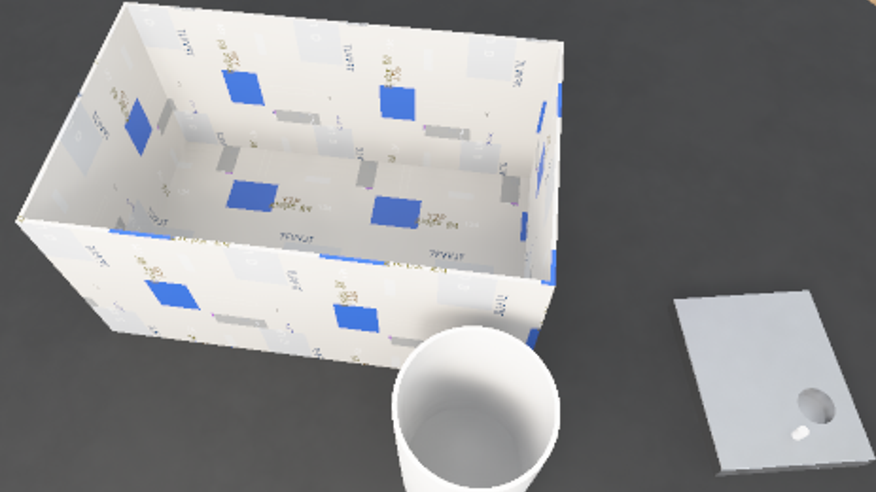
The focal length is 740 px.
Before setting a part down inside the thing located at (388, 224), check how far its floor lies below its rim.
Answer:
6.1 inches
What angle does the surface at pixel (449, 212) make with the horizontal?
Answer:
0 degrees
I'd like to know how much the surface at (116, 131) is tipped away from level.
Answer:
90 degrees
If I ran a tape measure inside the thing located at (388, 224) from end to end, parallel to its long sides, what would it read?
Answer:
11.6 inches
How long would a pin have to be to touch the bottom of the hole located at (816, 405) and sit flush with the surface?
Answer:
0.6 inches
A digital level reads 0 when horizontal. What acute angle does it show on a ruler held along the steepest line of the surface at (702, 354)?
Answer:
0 degrees
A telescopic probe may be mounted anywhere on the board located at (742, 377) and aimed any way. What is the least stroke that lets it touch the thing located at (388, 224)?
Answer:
4.1 inches
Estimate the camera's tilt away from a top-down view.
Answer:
29 degrees
